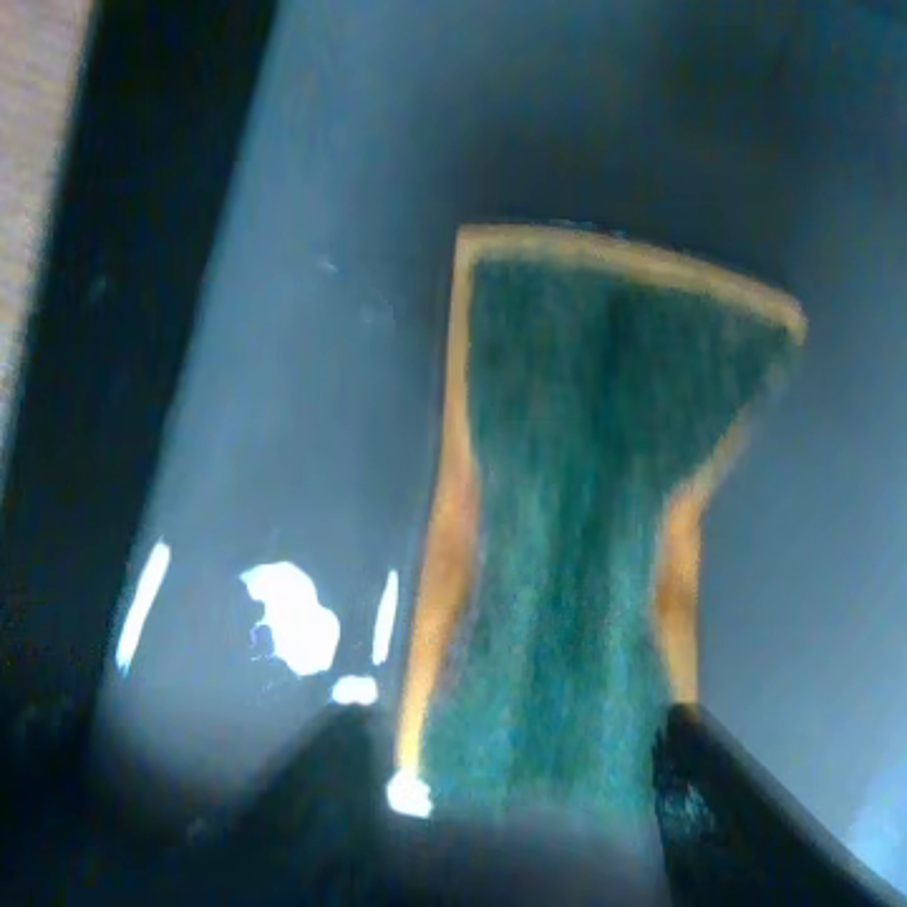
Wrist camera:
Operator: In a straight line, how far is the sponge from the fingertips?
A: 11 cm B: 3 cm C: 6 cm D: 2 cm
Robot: C
